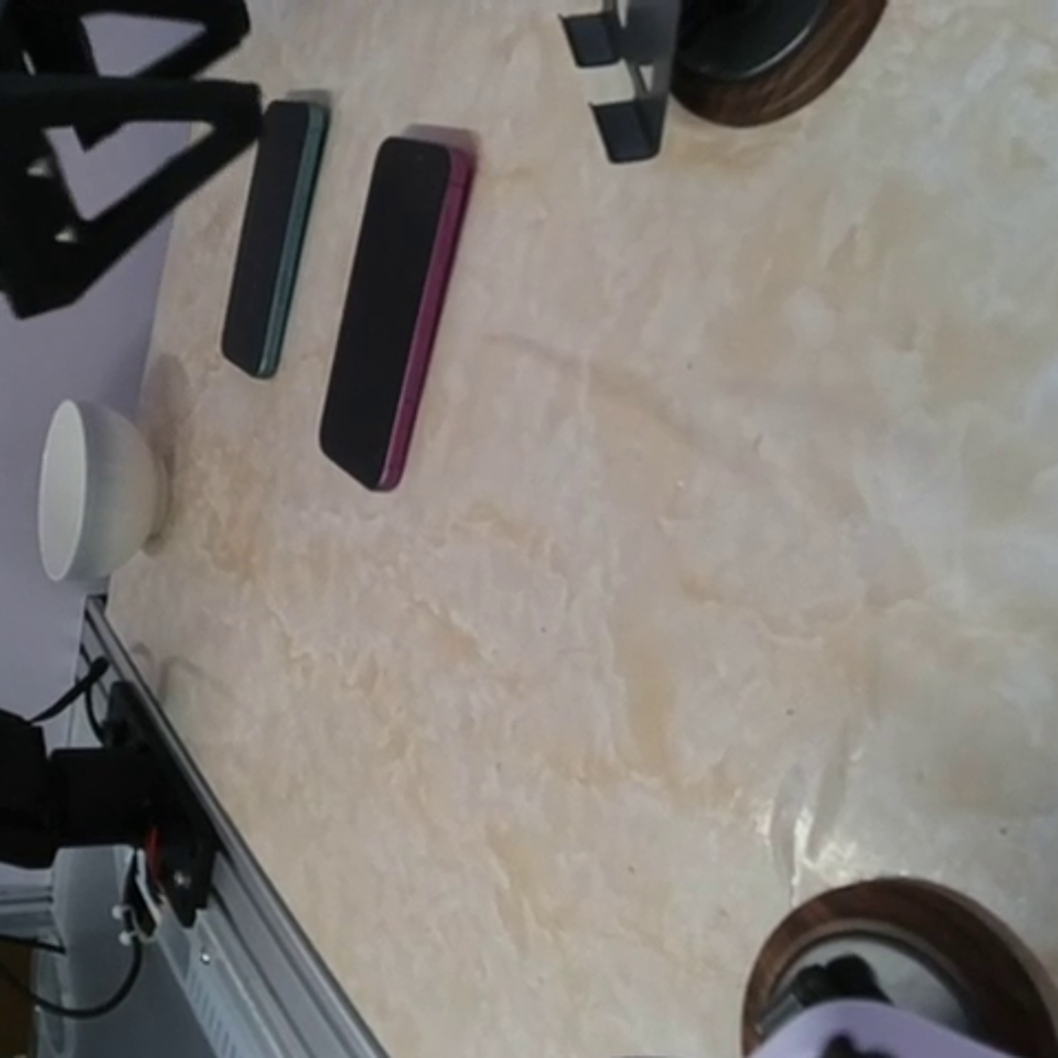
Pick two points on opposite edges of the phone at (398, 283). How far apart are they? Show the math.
Actual span ~ 14.4 cm
Edges: (354, 477), (430, 143)
Apparent span = sqrt((430 - 354)**2 + (477 - 143)**2) = 343 px
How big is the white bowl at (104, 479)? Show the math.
Actual span ~ 10.9 cm
Edges: (101, 406), (101, 578)
Apparent span = 578 - 406 = 172 px
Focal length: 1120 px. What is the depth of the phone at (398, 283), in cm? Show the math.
Distance = focal length * actual span / apparent span = 1120 * 14.4 / 343 = 47.0 cm
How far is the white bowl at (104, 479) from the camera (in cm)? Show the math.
Distance = focal length * actual span / apparent span = 1120 * 10.9 / 172 = 71.0 cm
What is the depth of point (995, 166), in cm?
24.8
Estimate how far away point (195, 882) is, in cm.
62.0
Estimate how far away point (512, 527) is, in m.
0.403
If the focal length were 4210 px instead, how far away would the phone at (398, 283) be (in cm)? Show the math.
Distance = focal length * actual span / apparent span = 4210 * 14.4 / 343 = 176.7 cm
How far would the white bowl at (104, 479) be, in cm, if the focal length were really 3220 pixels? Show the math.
Distance = focal length * actual span / apparent span = 3220 * 10.9 / 172 = 204.1 cm
